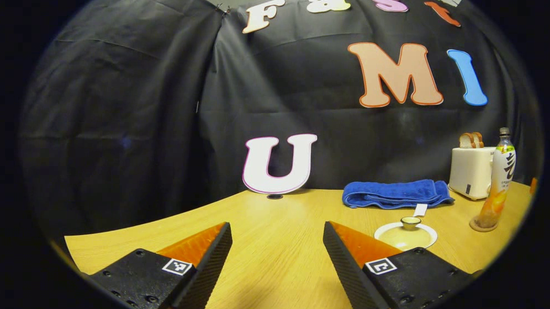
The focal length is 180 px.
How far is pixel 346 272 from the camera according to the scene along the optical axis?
77 mm

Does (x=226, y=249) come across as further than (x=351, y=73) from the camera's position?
No

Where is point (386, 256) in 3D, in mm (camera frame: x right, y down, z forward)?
(67, 72, 75)

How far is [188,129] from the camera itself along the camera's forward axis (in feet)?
2.487

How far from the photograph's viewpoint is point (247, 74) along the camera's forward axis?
816 millimetres

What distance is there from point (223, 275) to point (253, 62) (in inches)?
38.10

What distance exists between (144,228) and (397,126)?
2.862 feet

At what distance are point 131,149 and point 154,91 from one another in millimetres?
302

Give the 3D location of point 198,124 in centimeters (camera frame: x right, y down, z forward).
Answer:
(-39.6, -17.2, 83.8)

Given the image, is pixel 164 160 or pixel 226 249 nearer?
pixel 226 249

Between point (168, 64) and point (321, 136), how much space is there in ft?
2.681

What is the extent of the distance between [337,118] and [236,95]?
498 millimetres

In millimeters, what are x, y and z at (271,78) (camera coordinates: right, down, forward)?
(-17, -419, 780)

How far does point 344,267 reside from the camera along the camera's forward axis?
8.2 cm

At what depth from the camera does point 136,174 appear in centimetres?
54.6

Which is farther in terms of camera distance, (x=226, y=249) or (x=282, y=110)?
(x=282, y=110)

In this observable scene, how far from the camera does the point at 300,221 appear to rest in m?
0.393

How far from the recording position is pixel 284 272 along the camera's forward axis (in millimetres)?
204

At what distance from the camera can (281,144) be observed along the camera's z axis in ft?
2.576

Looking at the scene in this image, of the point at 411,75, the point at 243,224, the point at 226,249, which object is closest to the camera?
the point at 226,249

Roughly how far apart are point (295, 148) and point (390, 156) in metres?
0.407

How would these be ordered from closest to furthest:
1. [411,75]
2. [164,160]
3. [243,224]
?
[243,224] < [411,75] < [164,160]

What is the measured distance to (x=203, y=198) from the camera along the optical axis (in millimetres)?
836
